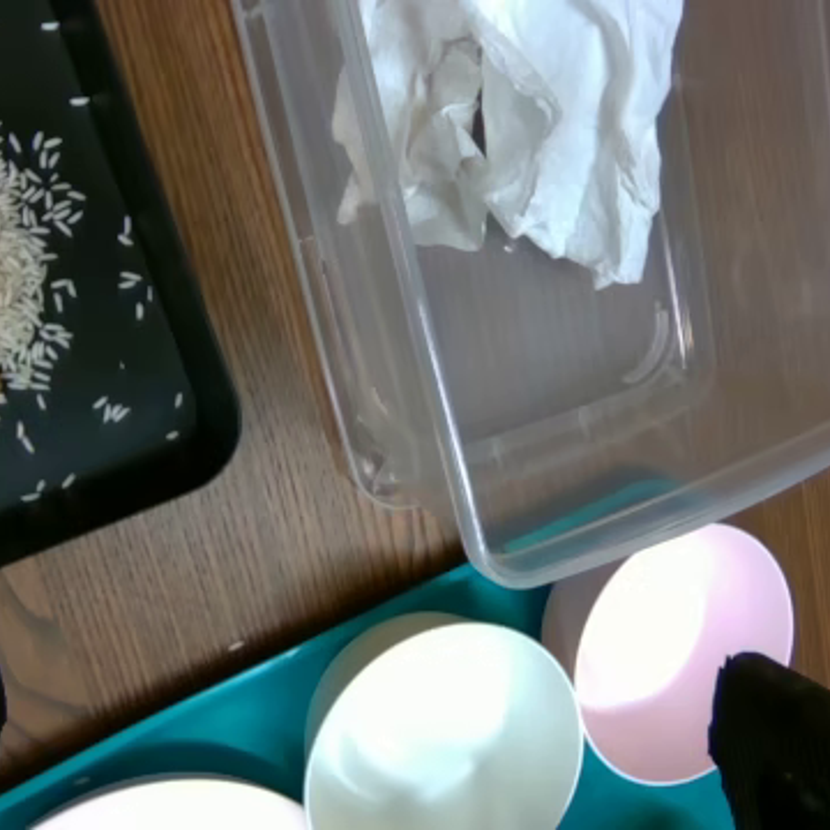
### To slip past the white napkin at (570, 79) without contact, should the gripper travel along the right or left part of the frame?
left

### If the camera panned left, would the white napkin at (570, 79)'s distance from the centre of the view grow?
yes

